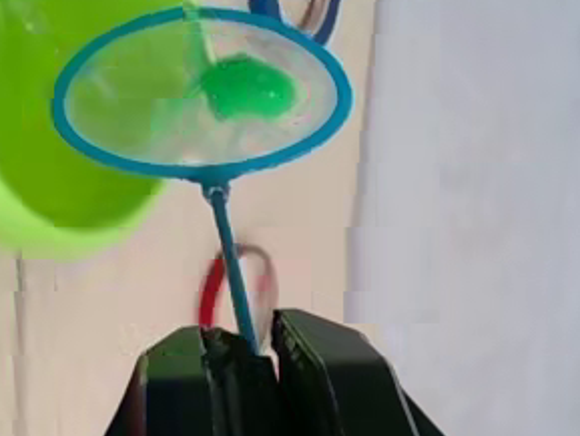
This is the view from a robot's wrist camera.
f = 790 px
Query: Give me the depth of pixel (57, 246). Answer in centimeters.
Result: 22.9
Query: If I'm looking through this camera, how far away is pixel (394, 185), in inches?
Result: 26.1
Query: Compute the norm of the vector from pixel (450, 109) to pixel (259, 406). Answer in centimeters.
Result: 57.6
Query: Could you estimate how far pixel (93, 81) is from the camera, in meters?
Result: 0.202
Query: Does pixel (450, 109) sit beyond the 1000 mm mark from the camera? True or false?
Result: false
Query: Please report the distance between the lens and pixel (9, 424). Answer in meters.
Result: 0.309
